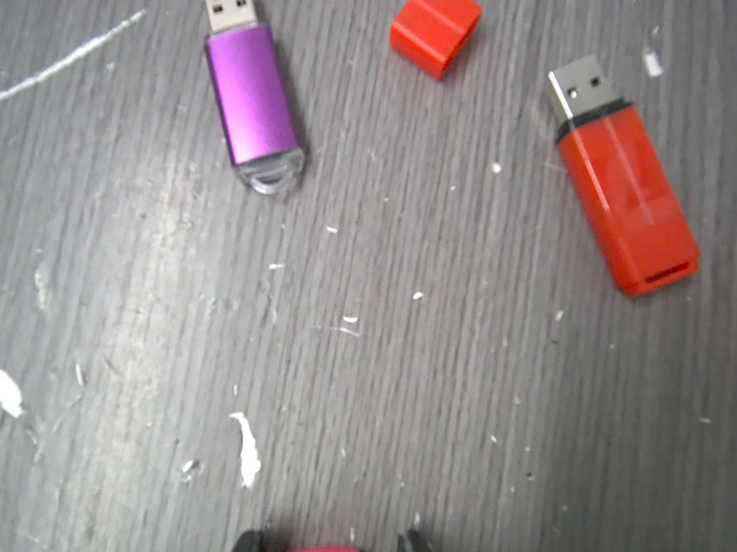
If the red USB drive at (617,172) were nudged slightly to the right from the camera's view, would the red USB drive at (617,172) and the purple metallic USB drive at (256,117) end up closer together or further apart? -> Further apart.
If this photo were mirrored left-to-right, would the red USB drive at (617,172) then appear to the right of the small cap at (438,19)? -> No.
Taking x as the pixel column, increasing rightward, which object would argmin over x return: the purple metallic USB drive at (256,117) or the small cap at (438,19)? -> The purple metallic USB drive.
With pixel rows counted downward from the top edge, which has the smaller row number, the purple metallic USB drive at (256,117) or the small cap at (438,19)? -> The small cap.
